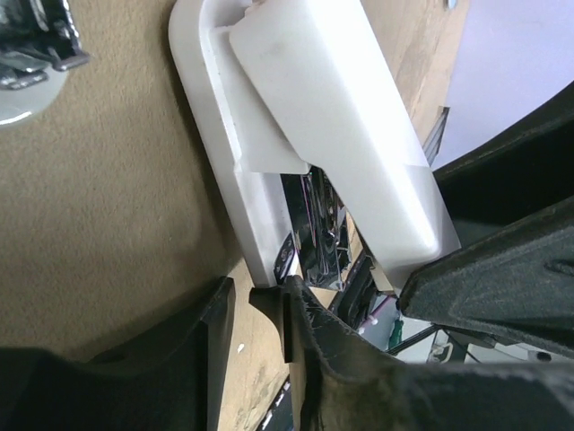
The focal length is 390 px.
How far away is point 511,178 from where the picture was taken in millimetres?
122

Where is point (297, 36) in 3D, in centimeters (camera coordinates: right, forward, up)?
(0.2, 7.8, 3.6)

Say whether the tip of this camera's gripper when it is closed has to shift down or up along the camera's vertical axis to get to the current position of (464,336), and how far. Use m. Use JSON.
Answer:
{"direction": "down", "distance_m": 0.086}

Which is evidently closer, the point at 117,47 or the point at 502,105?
the point at 117,47

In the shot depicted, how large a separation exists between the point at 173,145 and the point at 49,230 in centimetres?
3.8

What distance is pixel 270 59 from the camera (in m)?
0.082

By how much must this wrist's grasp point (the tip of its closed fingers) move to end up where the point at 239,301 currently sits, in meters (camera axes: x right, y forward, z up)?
(-0.011, 0.019, -0.011)

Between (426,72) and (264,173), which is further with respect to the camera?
(426,72)

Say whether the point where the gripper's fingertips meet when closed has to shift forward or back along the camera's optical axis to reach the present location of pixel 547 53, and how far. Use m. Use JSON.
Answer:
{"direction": "forward", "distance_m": 0.340}

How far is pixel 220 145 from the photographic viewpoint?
0.339ft

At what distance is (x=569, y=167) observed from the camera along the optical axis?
0.120 metres

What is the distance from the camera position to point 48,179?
0.075 meters

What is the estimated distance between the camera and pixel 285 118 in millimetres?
90

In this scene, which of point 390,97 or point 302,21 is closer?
point 302,21

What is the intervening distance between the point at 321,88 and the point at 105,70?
1.78 inches

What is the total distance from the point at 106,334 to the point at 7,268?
3.7 centimetres

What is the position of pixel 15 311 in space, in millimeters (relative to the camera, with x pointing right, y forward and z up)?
(-55, 76, -19)

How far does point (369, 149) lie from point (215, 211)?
6.1 cm

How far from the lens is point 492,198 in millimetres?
126

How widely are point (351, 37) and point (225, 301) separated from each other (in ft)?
0.278

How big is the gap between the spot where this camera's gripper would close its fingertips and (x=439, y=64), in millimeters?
397

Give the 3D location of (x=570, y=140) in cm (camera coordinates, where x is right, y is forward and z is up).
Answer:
(8.5, 11.5, 2.2)

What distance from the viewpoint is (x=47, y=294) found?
0.082 metres

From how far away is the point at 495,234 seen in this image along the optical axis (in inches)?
3.84

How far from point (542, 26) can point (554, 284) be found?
51.4 cm

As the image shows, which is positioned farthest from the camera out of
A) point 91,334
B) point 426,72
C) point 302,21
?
point 426,72

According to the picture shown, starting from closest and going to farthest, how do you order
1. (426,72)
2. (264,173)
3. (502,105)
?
1. (264,173)
2. (426,72)
3. (502,105)
